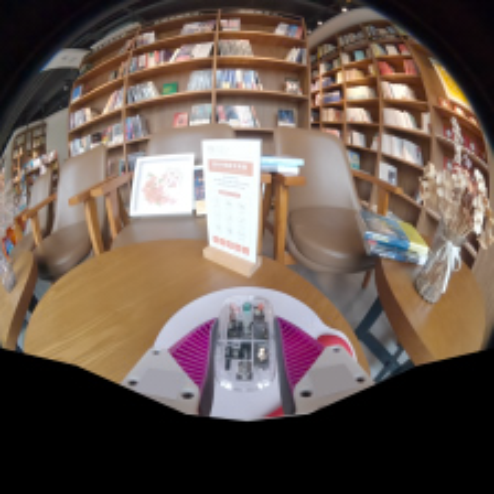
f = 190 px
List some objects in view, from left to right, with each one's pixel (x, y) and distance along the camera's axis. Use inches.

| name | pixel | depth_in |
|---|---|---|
| brown leather chair | [126, 232] | 26.0 |
| white picture frame | [159, 184] | 30.7 |
| stacked books | [199, 115] | 54.6 |
| white menu sign | [230, 166] | 10.5 |
| stacked books | [234, 115] | 56.5 |
| stacked books | [267, 164] | 23.4 |
| brown leather chair | [323, 234] | 26.4 |
| stacked books | [398, 239] | 14.6 |

